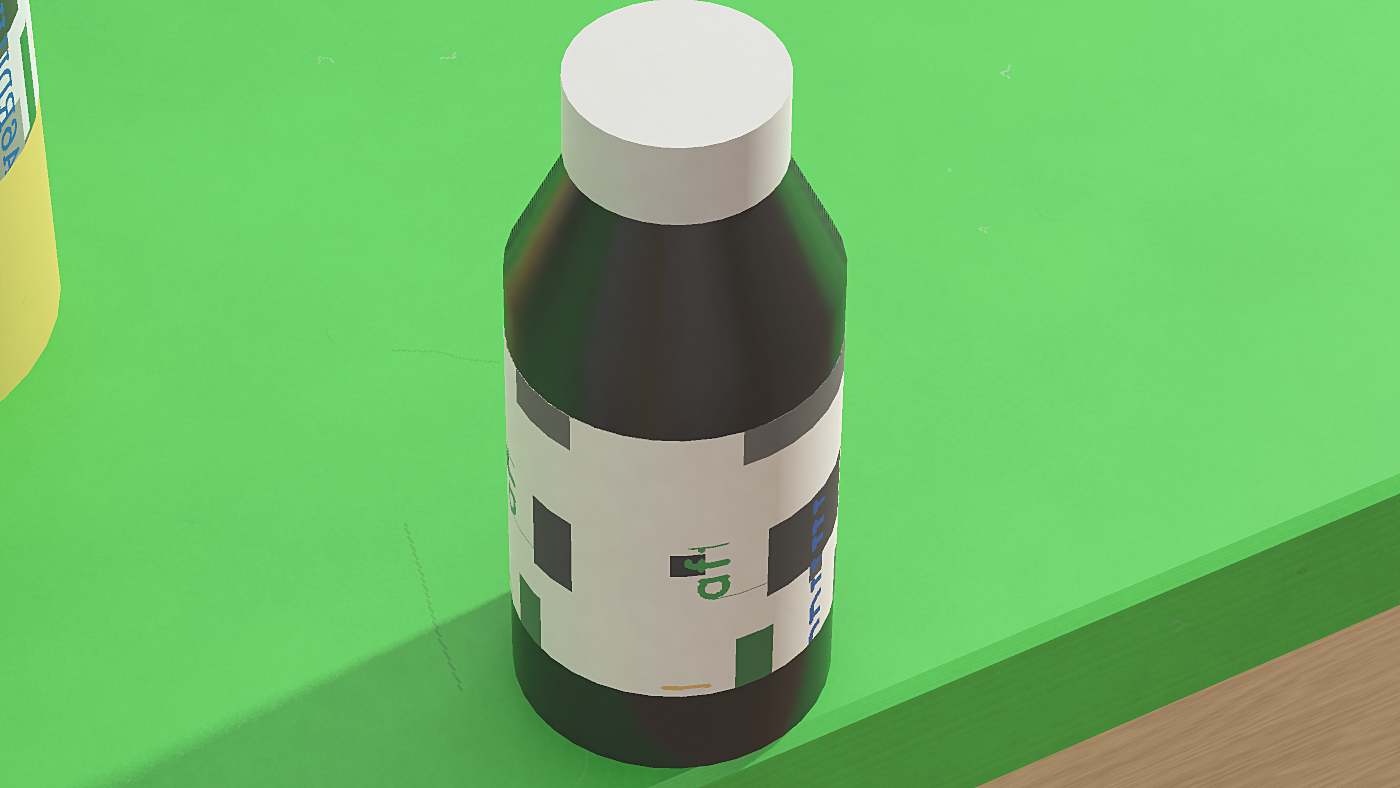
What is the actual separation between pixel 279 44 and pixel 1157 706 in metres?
0.19

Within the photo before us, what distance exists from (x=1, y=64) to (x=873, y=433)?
14.2 centimetres

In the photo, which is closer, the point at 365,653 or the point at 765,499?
the point at 765,499

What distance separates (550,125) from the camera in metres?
0.77

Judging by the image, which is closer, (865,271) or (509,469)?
(509,469)

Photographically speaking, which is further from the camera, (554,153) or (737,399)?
(554,153)

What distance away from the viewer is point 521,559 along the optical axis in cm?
65.5

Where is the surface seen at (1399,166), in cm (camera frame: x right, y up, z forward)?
(11.3, 3.7, 76.0)

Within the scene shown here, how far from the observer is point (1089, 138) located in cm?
76.5

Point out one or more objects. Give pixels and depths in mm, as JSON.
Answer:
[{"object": "bottle", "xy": [674, 398], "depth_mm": 615}]

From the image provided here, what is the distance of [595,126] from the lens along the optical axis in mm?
599

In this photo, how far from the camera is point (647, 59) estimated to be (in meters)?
0.61

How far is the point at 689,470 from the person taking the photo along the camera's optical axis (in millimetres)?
624

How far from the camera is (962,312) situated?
2.408 feet

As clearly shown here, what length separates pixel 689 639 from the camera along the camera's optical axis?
2.120 ft

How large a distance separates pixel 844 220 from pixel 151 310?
0.11 m

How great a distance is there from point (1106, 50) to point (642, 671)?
178mm

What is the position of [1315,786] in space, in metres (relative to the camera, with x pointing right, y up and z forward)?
(0.250, -0.159, 1.911)
